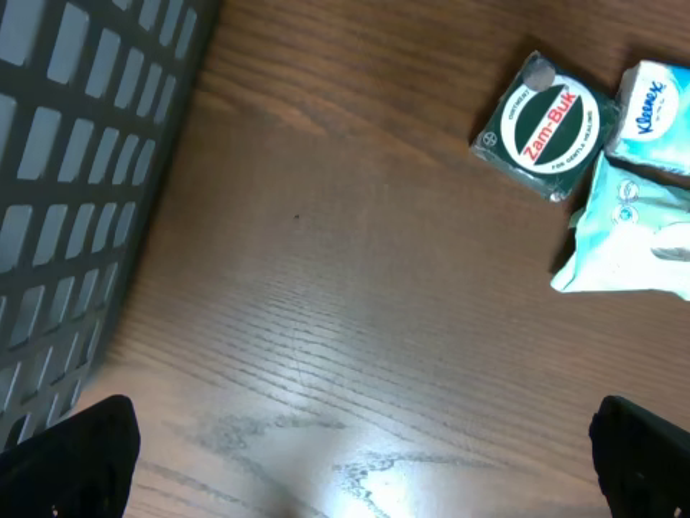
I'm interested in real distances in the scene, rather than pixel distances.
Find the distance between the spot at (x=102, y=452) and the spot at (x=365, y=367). approx. 23.3 cm
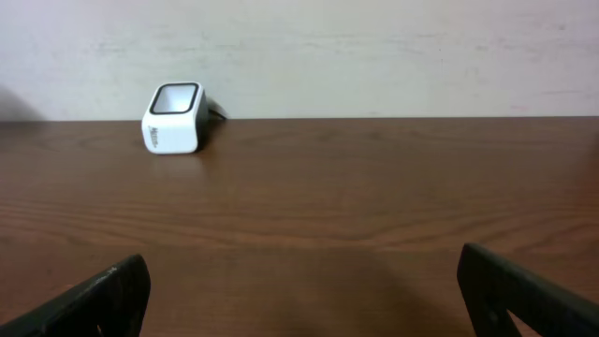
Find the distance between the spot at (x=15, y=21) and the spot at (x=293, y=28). approx. 50.9 cm
